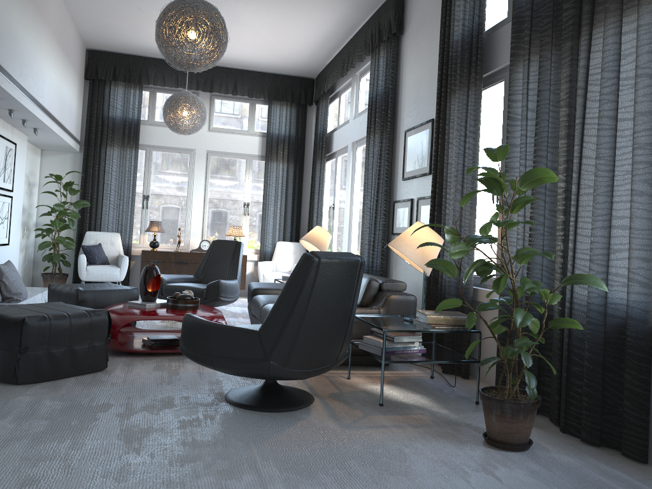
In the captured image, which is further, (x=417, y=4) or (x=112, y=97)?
(x=112, y=97)

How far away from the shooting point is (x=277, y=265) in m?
8.17

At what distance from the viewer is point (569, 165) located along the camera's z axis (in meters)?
2.87

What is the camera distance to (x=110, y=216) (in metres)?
7.71

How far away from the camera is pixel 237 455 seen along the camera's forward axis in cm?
223

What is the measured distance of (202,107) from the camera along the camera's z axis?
21.6 feet

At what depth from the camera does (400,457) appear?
2.29 m

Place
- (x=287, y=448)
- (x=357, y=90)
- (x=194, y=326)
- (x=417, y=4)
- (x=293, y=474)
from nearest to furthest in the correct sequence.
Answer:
(x=293, y=474)
(x=287, y=448)
(x=194, y=326)
(x=417, y=4)
(x=357, y=90)

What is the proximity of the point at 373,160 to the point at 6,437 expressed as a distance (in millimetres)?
4217

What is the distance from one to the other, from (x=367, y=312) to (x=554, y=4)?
7.04 ft

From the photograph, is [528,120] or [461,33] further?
[461,33]

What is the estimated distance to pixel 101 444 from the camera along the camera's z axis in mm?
2262

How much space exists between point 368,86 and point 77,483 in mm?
5464

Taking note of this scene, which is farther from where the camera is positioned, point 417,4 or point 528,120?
point 417,4

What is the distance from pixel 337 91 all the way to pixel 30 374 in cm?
565

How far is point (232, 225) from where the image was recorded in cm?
829

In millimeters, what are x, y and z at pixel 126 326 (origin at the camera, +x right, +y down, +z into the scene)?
(-1638, 857, 4629)

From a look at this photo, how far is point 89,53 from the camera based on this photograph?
7675 millimetres

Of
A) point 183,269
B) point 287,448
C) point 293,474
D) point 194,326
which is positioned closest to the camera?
point 293,474

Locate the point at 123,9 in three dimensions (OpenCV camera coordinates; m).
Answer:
(-2.25, -2.36, 6.27)

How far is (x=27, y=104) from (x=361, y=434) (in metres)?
4.20

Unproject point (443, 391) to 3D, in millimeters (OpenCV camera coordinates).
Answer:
(706, 1022, 3391)

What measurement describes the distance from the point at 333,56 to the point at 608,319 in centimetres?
569
